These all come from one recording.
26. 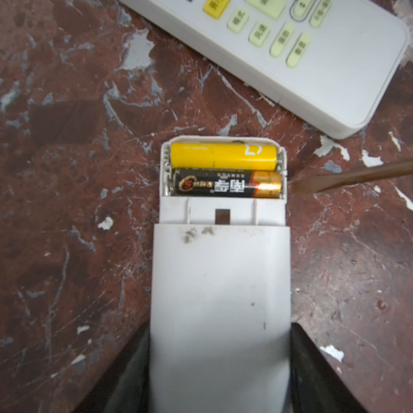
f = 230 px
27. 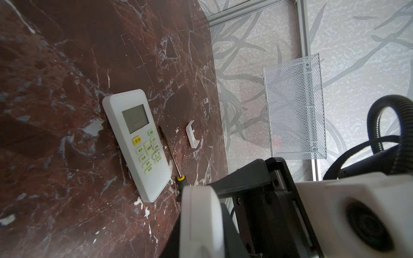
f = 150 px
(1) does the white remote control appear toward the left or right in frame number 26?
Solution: right
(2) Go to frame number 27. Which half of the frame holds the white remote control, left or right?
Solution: left
